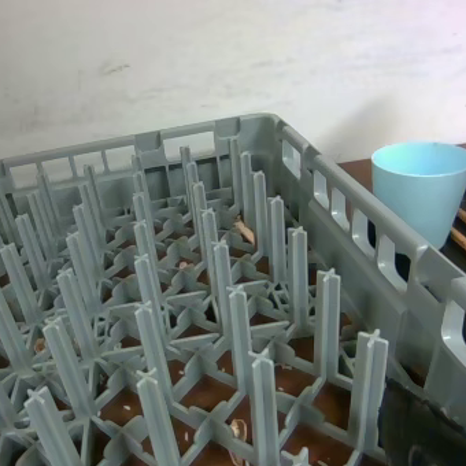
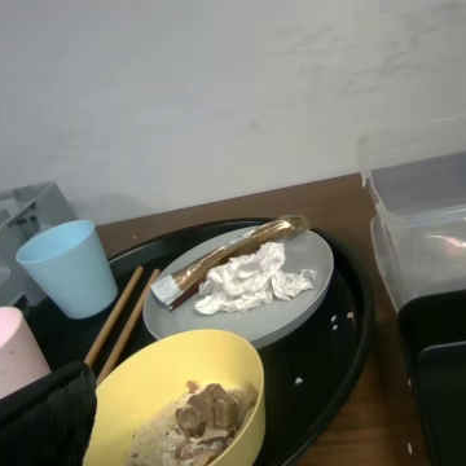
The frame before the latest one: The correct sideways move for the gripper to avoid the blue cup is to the left.
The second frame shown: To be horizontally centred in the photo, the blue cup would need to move right.
